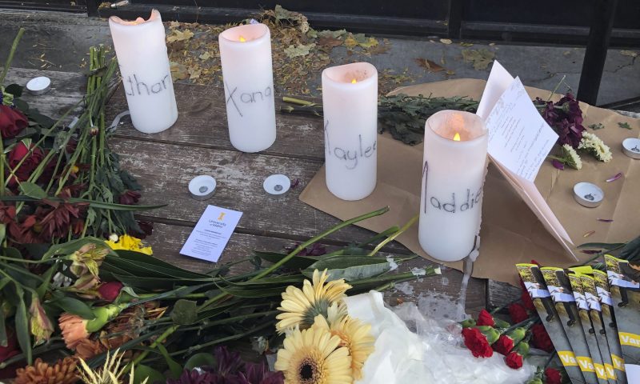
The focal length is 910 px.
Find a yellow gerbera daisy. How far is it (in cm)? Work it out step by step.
Position in the image: (309, 302)
Opposite edges: (275, 325), (342, 279)
Size in the image = √((342 - 275)² + (325 - 279)²) = 81 px
Real size ≈ 8.3 cm
Depth = focal length · real size / size in the image = 910 · 8.3 / 81 = 93.2 cm
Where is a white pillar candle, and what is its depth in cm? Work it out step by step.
Position in the image: (452, 184)
Opposite edges: (446, 261), (458, 112)
Size in the image = √((458 - 446)² + (261 - 112)²) = 149 px
Real size ≈ 18.5 cm
Depth = focal length · real size / size in the image = 910 · 18.5 / 149 = 113.0 cm
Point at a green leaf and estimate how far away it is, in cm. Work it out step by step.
Position in the image: (350, 267)
Opposite edges: (302, 271), (390, 266)
Size in the image = √((390 - 302)² + (271 - 266)²) = 88 px
Real size ≈ 10.1 cm
Depth = focal length · real size / size in the image = 910 · 10.1 / 88 = 104.4 cm
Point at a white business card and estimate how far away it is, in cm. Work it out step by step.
Position in the image: (211, 234)
Opposite edges: (192, 257), (231, 210)
Size in the image = √((231 - 192)² + (257 - 210)²) = 61 px
Real size ≈ 8.2 cm
Depth = focal length · real size / size in the image = 910 · 8.2 / 61 = 122.3 cm
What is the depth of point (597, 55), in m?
1.767
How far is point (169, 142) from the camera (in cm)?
139.8
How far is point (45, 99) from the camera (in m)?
1.483
